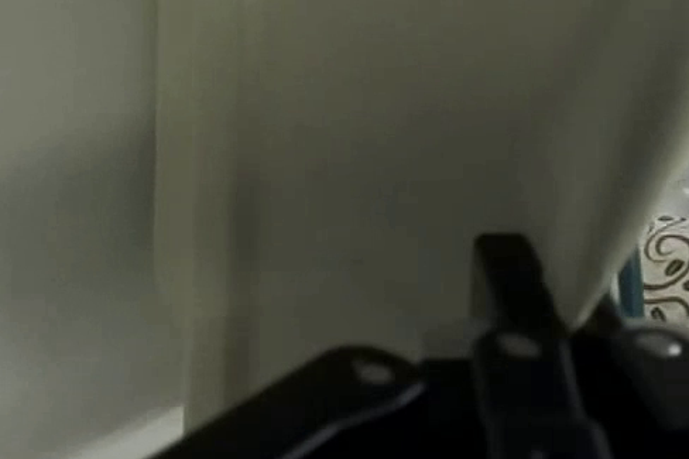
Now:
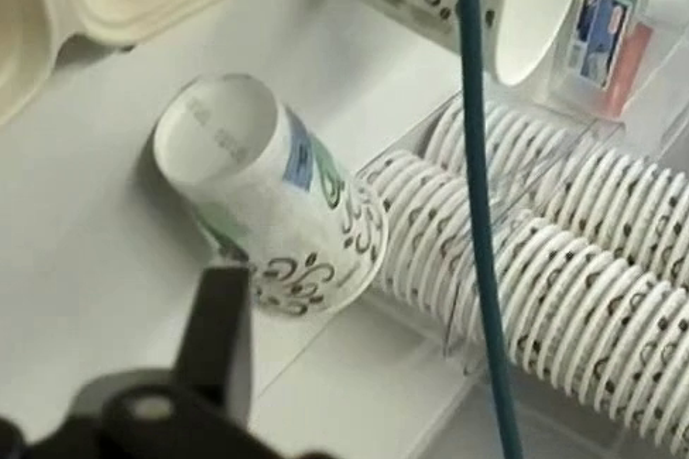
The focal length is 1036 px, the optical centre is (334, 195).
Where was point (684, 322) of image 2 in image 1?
out of view
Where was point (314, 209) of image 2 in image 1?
out of view
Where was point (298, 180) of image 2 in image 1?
out of view
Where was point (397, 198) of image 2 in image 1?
out of view
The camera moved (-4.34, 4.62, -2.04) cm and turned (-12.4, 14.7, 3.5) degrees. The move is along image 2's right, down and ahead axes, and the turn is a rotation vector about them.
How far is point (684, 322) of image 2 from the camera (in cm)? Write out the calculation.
Same point in image 1: out of view, so can't triangulate
Depth by eye ≈ 57.8 cm
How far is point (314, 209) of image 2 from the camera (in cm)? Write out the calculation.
Same point in image 1: out of view, so can't triangulate
Depth by eye ≈ 47.7 cm
